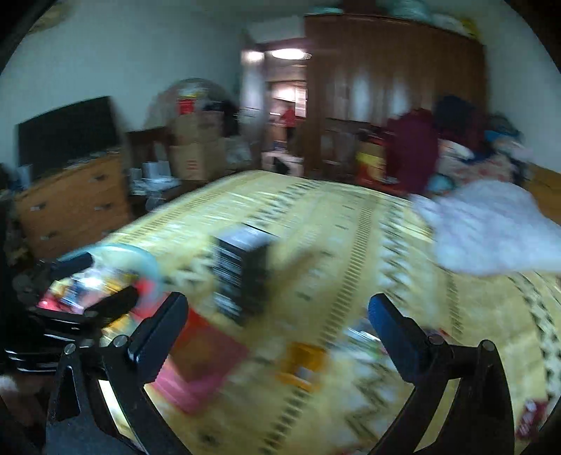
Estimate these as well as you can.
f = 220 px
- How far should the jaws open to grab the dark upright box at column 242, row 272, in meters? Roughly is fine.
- 0.11m
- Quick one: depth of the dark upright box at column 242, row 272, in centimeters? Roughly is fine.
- Approximately 35cm.
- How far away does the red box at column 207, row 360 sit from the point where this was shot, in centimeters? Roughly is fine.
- It's 28cm away.
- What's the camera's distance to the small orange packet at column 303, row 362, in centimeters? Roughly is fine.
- Roughly 33cm from the viewpoint.
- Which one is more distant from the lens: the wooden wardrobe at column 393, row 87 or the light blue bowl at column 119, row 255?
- That would be the wooden wardrobe.
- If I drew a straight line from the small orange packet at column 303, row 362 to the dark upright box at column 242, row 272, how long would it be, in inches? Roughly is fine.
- Around 8in, point to point.
